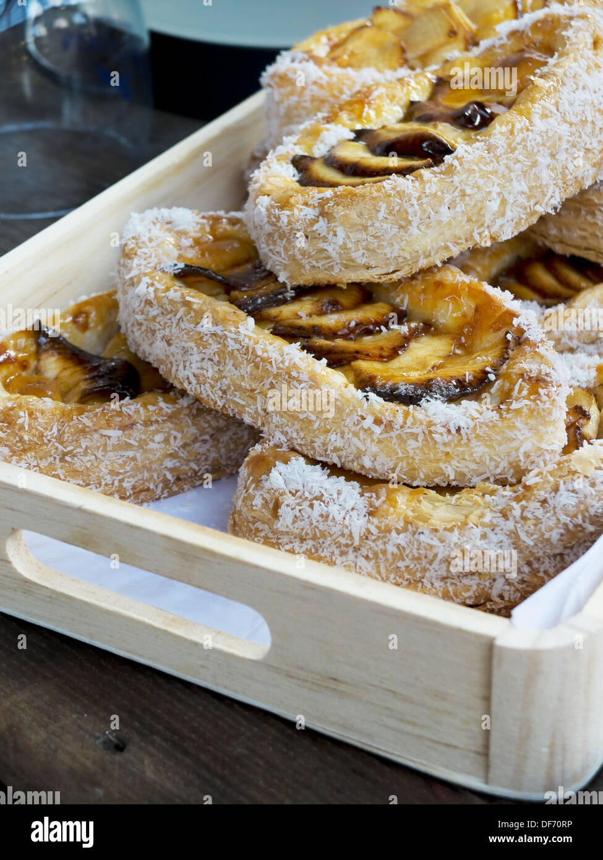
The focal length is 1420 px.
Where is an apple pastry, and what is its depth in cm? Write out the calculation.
Location: (345, 357)
Opposite edges: (121, 281), (561, 429)
Size in the image = √((561 - 121)² + (429 - 281)²) = 464 px
Real size ≈ 12.3 cm
Depth = focal length × real size / size in the image = 1420 × 12.3 / 464 = 37.6 cm
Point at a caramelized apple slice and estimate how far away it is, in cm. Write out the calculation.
Location: (433, 370)
Opposite edges: (354, 381), (506, 357)
Size in the image = √((506 - 354)² + (381 - 357)²) = 154 px
Real size ≈ 4.0 cm
Depth = focal length × real size / size in the image = 1420 × 4.0 / 154 = 36.9 cm
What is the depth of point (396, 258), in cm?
37.7
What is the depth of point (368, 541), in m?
0.352
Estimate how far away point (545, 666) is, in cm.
30.0
